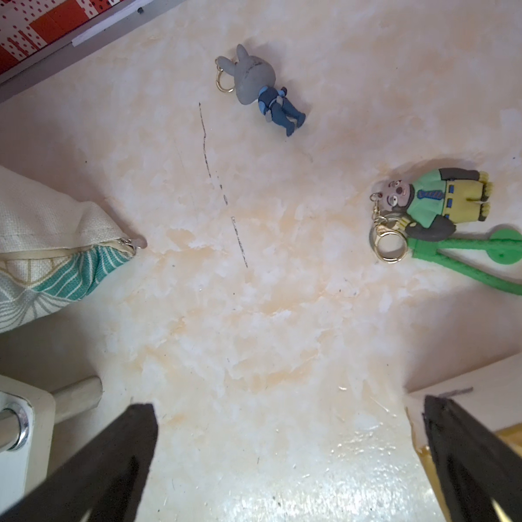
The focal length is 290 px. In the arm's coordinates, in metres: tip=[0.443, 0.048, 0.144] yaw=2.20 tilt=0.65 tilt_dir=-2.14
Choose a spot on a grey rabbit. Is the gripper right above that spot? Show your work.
Grey rabbit: at (252, 71)
Going straight down, the gripper lands at: (336, 354)
Offset right in the picture ≈ -0.057 m
Offset up in the picture ≈ 0.197 m
Picture right, in the arm's axes = (cos(yaw), sin(yaw)) = (cos(2.20), sin(2.20)) = (-0.589, 0.808)
Picture up, in the arm's axes = (-sin(yaw), cos(yaw)) = (-0.808, -0.589)
Move = offset right × picture right + offset up × picture up = -0.057 × (-0.589, 0.808) + 0.197 × (-0.808, -0.589) = (-0.126, -0.162) m
Goal = tip + move = (0.443, 0.048) + (-0.126, -0.162) = (0.317, -0.114) m
Length of the move = √((-0.126)² + (-0.162)²) = 0.205 m
Lined up (within 0.02 m)? 0.205 ≥ 0.02, so no
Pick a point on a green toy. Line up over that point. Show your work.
Green toy: at (409, 219)
Going straight down, the gripper lands at: (336, 354)
Offset right in the picture ≈ 0.053 m
Offset up in the picture ≈ 0.090 m
Picture right, in the arm's axes = (cos(yaw), sin(yaw)) = (cos(2.20), sin(2.20)) = (-0.589, 0.808)
Picture up, in the arm's axes = (-sin(yaw), cos(yaw)) = (-0.808, -0.589)
Move = offset right × picture right + offset up × picture up = 0.053 × (-0.589, 0.808) + 0.090 × (-0.808, -0.589) = (-0.104, -0.010) m
Goal = tip + move = (0.443, 0.048) + (-0.104, -0.010) = (0.339, 0.038) m
Length of the move = √((-0.104)² + (-0.010)²) = 0.104 m
Lined up before moving (within 0.02 m)? 0.104 ≥ 0.02, so no
